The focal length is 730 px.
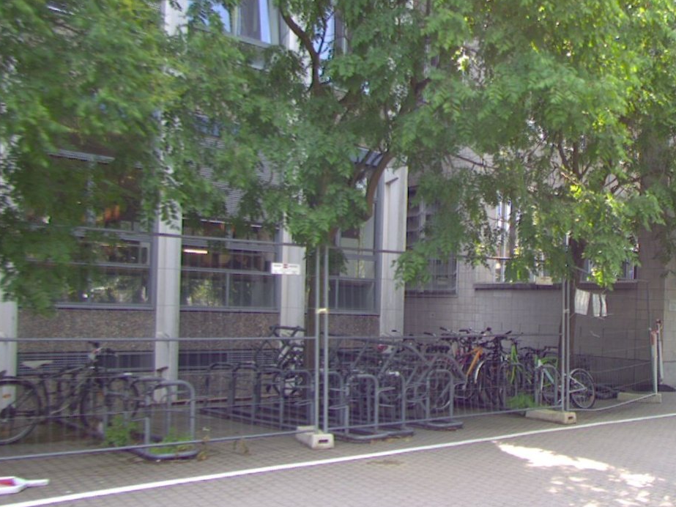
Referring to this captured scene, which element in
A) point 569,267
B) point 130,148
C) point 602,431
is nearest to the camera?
point 130,148

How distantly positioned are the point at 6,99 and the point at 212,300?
33.3 feet

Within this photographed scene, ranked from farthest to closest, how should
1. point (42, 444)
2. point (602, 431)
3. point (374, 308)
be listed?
point (374, 308) → point (602, 431) → point (42, 444)

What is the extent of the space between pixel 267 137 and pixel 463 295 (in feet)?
39.9

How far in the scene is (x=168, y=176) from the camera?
6.55 metres

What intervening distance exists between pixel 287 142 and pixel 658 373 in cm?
800

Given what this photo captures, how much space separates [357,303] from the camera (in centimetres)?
1727

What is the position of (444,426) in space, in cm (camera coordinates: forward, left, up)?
(835, -127, -195)

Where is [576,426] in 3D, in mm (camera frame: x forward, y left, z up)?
(8498, -2923, -2021)

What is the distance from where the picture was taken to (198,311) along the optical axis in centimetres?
1496

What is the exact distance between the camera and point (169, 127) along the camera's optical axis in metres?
6.79

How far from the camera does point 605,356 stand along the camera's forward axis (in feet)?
48.6

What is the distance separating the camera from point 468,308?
1842cm

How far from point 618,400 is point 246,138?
7.69m

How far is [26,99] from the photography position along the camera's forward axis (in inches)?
208

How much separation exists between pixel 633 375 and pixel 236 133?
10.4 metres

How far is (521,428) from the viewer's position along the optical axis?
27.0 feet

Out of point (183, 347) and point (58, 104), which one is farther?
point (183, 347)

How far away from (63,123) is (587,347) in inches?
488

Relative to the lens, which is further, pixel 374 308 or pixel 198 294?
pixel 374 308

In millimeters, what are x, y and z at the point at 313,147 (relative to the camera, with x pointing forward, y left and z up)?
(7262, 213, 984)

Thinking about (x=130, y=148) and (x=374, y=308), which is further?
(x=374, y=308)

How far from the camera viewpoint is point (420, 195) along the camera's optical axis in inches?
293
